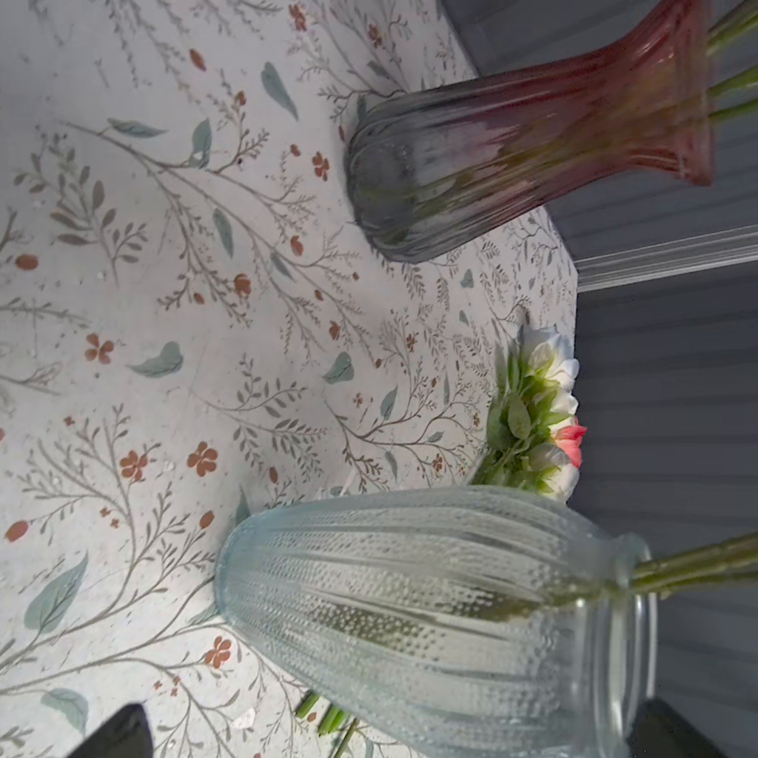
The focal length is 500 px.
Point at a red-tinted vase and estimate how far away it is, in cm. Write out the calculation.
Location: (461, 155)
Opposite edges: (349, 182), (708, 85)
Span in the image = sqrt((708 - 349)^2 + (182 - 85)^2) = 372 px
Real span ≈ 21.0 cm
Distance from the camera = focal length * real span / span in the image = 500 * 21.0 / 372 = 28.2 cm
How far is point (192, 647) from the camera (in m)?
0.252
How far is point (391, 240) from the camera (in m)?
0.354
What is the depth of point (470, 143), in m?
0.305
